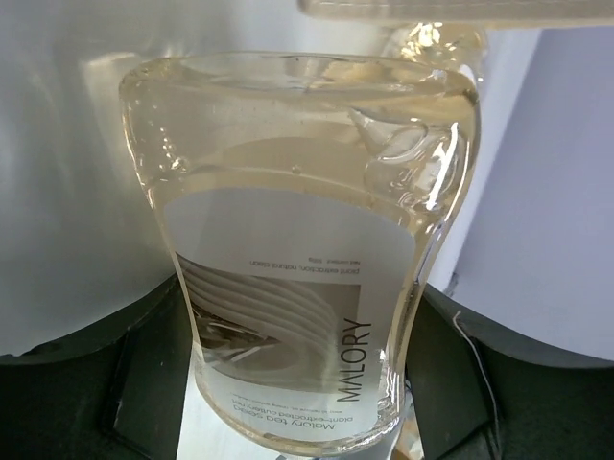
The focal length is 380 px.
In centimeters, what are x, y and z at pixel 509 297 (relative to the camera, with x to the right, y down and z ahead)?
(41.9, 13.4, 77.2)

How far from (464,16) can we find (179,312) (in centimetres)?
15.1

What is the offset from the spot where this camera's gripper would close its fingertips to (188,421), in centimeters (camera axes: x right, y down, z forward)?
(-5.8, 7.5, 3.7)

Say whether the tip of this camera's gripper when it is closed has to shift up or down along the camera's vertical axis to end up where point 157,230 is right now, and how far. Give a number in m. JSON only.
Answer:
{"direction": "up", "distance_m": 0.020}

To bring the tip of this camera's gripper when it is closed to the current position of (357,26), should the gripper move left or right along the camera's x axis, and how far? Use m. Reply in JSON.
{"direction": "right", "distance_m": 0.026}

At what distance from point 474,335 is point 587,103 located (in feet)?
2.510

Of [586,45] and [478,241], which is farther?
[478,241]

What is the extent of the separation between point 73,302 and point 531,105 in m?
0.802

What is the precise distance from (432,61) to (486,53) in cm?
16.4

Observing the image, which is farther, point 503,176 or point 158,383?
point 503,176

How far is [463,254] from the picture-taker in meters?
0.809

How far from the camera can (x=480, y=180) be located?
65.9 centimetres

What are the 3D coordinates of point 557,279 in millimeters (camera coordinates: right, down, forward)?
(483, 89, 717)

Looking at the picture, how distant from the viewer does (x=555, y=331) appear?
73.5 centimetres

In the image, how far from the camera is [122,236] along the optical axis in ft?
0.397

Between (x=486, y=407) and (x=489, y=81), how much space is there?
47.8 cm

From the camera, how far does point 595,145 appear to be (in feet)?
2.137

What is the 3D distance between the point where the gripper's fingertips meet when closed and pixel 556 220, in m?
0.729

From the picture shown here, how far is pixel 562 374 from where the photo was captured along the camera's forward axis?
0.171 feet

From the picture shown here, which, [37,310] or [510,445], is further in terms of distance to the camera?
[37,310]

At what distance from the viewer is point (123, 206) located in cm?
11.8

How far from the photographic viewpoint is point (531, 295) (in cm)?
74.9

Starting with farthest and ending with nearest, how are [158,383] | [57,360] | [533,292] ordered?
[533,292]
[158,383]
[57,360]

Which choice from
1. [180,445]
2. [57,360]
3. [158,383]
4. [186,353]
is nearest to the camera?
[57,360]

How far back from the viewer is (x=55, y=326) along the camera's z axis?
0.113 meters

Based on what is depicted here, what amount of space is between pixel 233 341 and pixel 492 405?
0.215 ft

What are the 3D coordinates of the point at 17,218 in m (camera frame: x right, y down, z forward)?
(-0.075, -0.004, 0.095)
